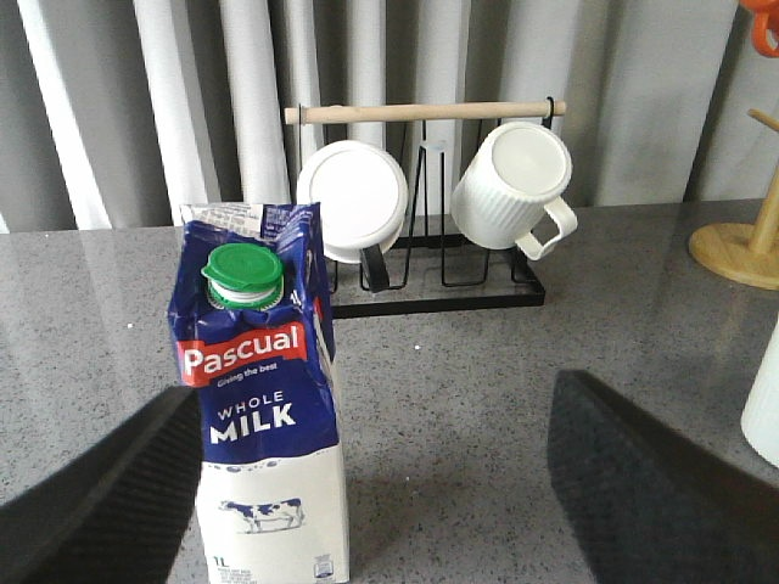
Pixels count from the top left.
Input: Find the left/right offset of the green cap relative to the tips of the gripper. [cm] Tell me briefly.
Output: Looks like 5.6 centimetres to the left.
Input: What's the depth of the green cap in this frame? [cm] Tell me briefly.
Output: It's roughly 24.4 centimetres from the lens.
